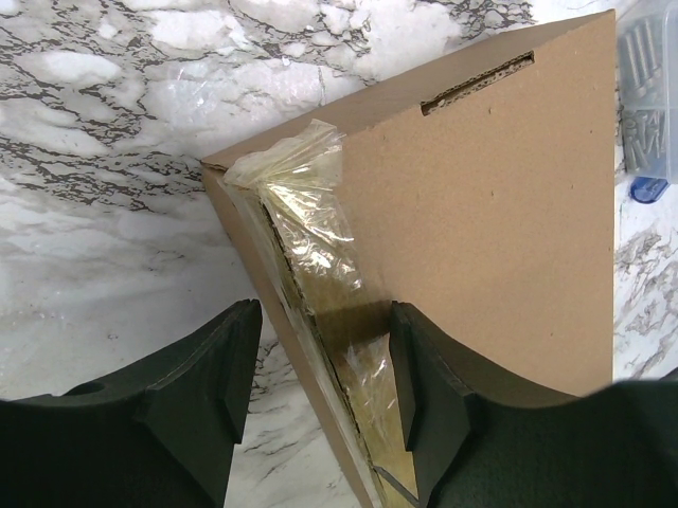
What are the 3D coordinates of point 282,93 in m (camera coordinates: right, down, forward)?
(-0.025, -0.068, 0.170)

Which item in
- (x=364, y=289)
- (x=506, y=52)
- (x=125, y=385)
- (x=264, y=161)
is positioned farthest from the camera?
(x=506, y=52)

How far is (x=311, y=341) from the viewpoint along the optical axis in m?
0.136

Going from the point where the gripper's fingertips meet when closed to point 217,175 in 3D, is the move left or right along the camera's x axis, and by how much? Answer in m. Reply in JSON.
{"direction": "left", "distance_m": 0.037}

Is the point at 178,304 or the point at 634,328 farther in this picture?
the point at 634,328

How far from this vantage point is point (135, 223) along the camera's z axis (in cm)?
15.2

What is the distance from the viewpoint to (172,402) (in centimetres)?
7.4

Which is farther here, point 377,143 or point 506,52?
point 506,52

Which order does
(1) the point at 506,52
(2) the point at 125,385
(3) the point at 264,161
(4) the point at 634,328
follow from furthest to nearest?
1. (4) the point at 634,328
2. (1) the point at 506,52
3. (3) the point at 264,161
4. (2) the point at 125,385

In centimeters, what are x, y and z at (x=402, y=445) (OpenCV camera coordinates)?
(2.4, 7.6, 16.9)

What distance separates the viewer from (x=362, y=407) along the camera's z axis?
15.0cm

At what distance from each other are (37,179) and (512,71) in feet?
0.551

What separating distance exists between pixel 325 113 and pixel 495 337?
0.404 feet

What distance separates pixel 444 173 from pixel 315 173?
5.4 centimetres

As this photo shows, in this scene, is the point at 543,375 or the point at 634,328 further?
the point at 634,328

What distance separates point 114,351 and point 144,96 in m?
0.096

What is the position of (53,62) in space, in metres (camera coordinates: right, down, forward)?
(-0.090, -0.061, 0.128)

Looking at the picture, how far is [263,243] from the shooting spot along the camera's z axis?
0.121 meters

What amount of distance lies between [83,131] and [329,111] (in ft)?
0.285

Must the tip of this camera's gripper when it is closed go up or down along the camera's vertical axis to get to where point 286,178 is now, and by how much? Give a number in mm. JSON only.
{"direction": "up", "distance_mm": 40}

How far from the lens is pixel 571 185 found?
0.192m

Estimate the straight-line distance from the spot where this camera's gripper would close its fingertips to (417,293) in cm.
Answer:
3.5

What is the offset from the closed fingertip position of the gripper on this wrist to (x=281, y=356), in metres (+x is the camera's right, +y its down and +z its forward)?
(-0.023, 0.028, 0.053)

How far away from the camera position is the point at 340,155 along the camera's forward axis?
117 millimetres

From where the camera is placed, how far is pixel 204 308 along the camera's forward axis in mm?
175

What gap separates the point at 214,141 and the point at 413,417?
12.2 centimetres

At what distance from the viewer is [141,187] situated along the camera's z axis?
150 mm
